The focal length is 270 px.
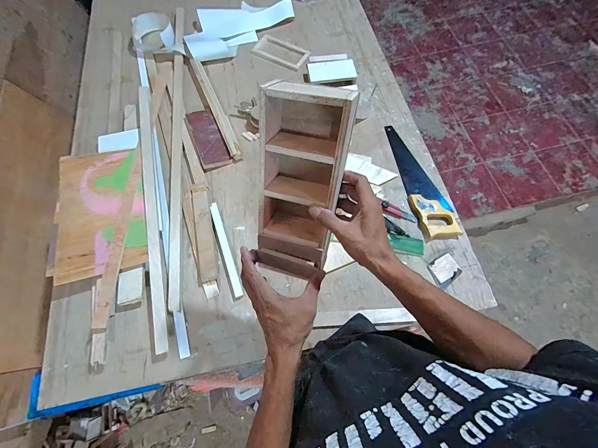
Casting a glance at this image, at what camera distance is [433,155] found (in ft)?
5.129

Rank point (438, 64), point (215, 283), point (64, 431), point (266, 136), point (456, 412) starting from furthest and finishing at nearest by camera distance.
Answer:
1. point (438, 64)
2. point (64, 431)
3. point (215, 283)
4. point (266, 136)
5. point (456, 412)

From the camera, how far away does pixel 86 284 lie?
27.93 inches

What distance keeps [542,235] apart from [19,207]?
250.2cm

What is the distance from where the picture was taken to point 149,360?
644mm

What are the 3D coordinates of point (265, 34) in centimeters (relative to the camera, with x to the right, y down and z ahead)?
(-13.9, -77.4, 109.9)

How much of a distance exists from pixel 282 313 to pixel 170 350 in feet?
1.397

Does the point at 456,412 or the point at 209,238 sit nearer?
the point at 456,412

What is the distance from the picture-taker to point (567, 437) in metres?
0.173

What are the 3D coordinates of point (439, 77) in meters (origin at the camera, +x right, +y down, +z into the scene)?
(0.971, -1.015, 1.862)

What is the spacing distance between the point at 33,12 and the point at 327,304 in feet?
7.235

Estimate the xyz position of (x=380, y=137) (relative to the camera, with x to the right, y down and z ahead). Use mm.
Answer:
(267, -283, 883)

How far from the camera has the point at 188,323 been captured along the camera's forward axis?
0.670 m

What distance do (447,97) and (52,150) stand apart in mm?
2284

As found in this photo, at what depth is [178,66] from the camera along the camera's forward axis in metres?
0.988

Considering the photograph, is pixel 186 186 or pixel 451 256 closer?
pixel 451 256

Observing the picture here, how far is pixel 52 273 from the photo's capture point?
656 millimetres

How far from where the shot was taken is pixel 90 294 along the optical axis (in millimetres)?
700

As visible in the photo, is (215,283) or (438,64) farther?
(438,64)

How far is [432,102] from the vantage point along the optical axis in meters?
1.738

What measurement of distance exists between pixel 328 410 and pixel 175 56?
3.928 ft

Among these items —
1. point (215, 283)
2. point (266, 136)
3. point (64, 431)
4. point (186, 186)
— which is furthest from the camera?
point (64, 431)

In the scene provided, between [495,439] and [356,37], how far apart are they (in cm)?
127.5
